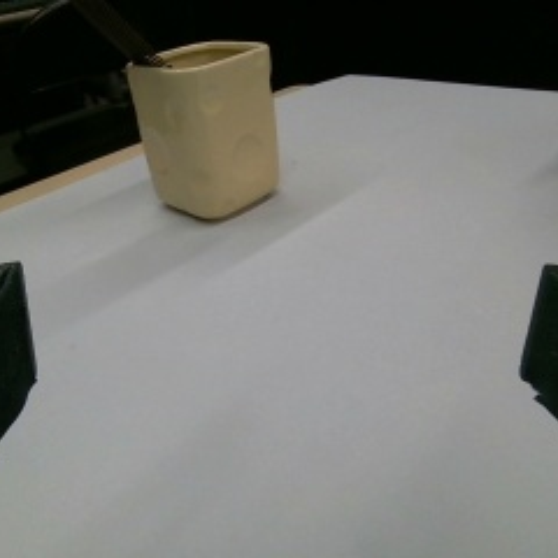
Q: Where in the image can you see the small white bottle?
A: Not in frame
